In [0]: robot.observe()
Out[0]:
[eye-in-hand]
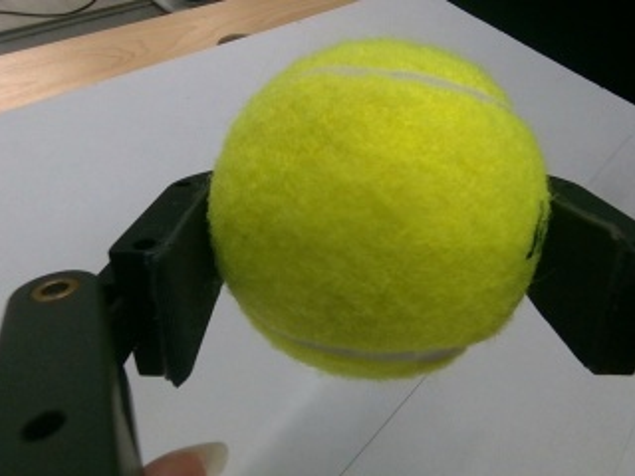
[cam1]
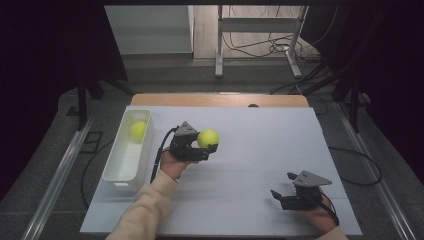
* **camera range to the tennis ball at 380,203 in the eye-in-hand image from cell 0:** 72 mm
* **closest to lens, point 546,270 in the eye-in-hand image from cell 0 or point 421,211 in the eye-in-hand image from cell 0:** point 421,211 in the eye-in-hand image from cell 0
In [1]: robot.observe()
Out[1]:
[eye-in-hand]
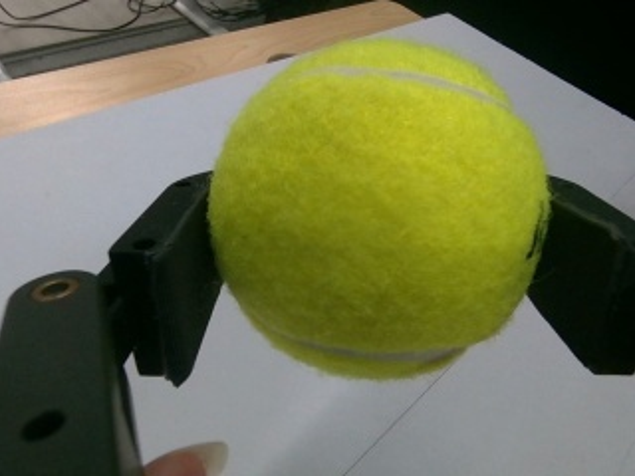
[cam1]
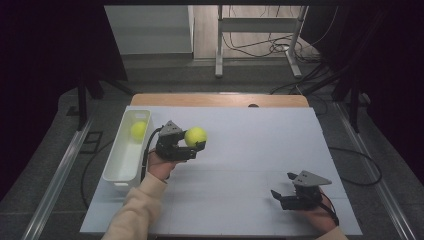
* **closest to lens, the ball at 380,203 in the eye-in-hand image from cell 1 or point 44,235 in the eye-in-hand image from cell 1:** the ball at 380,203 in the eye-in-hand image from cell 1
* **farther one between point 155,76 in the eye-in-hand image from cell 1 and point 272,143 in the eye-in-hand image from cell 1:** point 155,76 in the eye-in-hand image from cell 1
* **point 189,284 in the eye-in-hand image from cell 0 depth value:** 87 mm
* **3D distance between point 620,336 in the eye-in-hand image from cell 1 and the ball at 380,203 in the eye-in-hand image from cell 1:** 53 mm
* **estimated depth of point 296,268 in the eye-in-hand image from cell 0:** 80 mm
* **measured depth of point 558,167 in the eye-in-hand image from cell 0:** 335 mm
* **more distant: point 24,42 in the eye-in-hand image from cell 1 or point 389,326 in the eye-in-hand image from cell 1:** point 24,42 in the eye-in-hand image from cell 1
